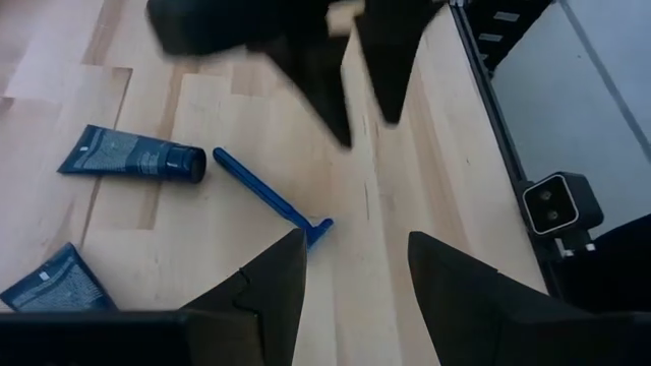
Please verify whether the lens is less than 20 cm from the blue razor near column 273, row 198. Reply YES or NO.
NO.
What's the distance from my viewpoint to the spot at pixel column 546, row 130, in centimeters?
159.7 cm.
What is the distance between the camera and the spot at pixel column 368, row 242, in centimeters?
26.7 cm.
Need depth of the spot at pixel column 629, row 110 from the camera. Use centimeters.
178.7 cm.
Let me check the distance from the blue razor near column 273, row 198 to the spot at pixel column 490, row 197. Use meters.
0.205 m.
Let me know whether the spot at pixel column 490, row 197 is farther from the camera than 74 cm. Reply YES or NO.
NO.
